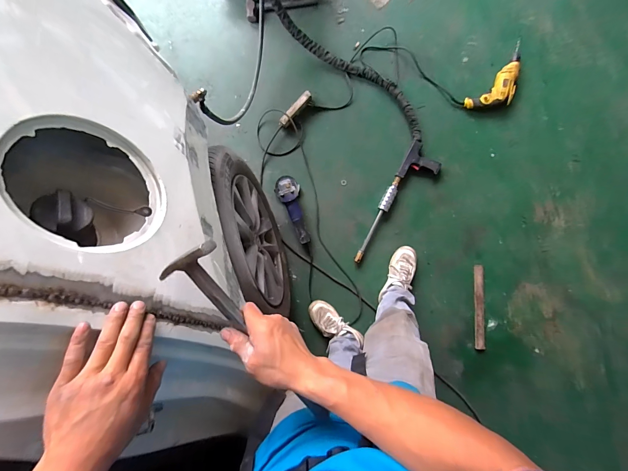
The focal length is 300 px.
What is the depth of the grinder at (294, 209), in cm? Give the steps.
Endpoints: (278, 178), (310, 242)
Actual size: about 28.8 cm
Size in the image = sqrt((310 - 278)^2 + (242 - 178)^2) = 72 px
Distance from the camera = focal length * actual size / size in the image = 300 * 28.8 / 72 = 120.0 cm
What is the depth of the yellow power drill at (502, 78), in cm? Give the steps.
Endpoints: (520, 43), (463, 106)
Actual size: about 35.0 cm
Size in the image = sqrt((520 - 463)^2 + (106 - 43)^2) = 85 px
Distance from the camera = focal length * actual size / size in the image = 300 * 35.0 / 85 = 123.5 cm
